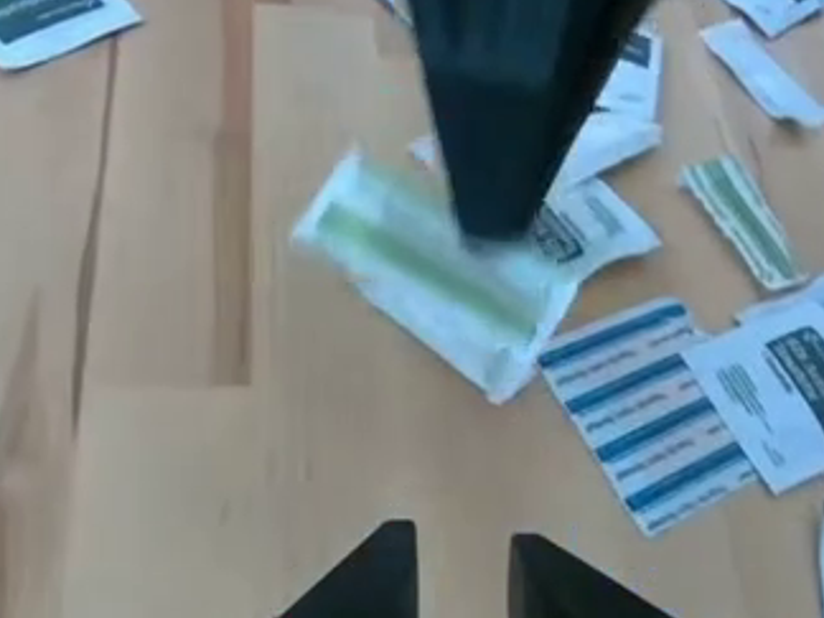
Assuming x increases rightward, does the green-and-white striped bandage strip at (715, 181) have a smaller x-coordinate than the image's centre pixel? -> No
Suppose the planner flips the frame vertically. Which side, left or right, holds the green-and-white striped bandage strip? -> Right
